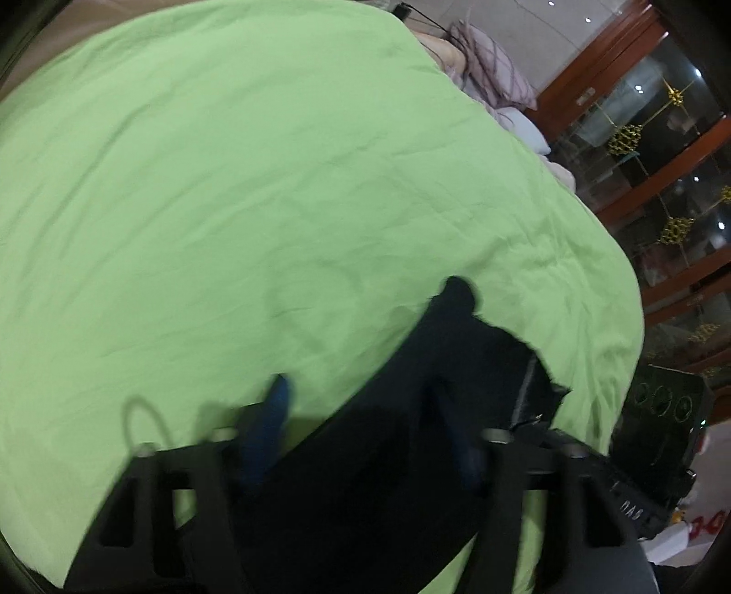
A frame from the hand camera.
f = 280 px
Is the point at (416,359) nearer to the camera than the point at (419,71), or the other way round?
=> In this photo, of the point at (419,71) and the point at (416,359), the one closer to the camera is the point at (416,359).
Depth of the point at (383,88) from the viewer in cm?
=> In this image, the depth of the point at (383,88) is roughly 19.6 centimeters.
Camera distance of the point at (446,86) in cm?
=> The point at (446,86) is at a depth of 26.2 centimeters.
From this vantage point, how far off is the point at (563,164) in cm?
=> The picture puts the point at (563,164) at a depth of 135.3 centimeters.
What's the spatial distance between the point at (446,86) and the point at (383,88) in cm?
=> Going straight from the point at (446,86) to the point at (383,88) covers 13.7 centimeters.
